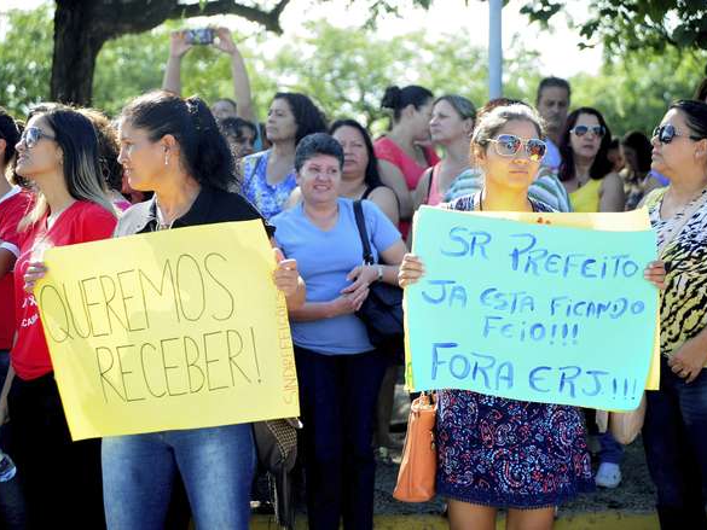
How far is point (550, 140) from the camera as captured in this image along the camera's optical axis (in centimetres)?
713

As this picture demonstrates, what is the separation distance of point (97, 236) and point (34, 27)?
1511 centimetres

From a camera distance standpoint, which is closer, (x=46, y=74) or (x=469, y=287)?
(x=469, y=287)

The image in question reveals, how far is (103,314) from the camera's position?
3.73 metres

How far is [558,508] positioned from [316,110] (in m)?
2.67

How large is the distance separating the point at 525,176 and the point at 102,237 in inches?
62.7

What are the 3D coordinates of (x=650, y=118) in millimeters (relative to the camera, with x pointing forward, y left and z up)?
(41649, -11475, 5645)

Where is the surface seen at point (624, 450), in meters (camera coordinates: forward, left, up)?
(6.91, -1.73, -1.19)

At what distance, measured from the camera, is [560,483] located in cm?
371

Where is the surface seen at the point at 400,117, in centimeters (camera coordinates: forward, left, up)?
(721, -31, 98)

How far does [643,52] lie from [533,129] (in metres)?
5.52

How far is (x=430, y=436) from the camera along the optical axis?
3.82 meters

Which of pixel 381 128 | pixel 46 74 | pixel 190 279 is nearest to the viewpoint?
pixel 190 279

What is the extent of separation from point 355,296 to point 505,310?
1315mm

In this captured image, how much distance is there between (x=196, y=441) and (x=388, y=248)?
1830 millimetres

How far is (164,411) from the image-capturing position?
11.9 ft

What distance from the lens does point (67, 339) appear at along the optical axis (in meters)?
3.77

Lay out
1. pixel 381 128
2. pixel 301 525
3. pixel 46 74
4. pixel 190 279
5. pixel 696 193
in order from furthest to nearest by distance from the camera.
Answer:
pixel 381 128 → pixel 46 74 → pixel 301 525 → pixel 696 193 → pixel 190 279

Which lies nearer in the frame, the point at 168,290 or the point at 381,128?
the point at 168,290

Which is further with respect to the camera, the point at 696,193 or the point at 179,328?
the point at 696,193

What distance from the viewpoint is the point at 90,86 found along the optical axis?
9.37m

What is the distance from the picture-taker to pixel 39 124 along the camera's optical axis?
14.0 feet

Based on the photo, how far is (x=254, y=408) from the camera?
143 inches
